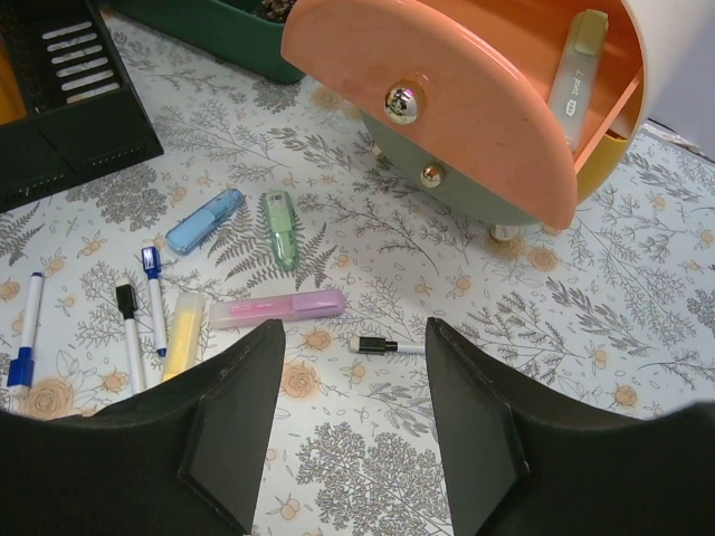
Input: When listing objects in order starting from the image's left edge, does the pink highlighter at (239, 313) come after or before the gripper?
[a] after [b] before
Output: b
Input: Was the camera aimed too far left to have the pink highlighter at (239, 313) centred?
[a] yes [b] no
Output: b
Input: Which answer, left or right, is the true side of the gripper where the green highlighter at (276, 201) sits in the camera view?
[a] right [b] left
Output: b
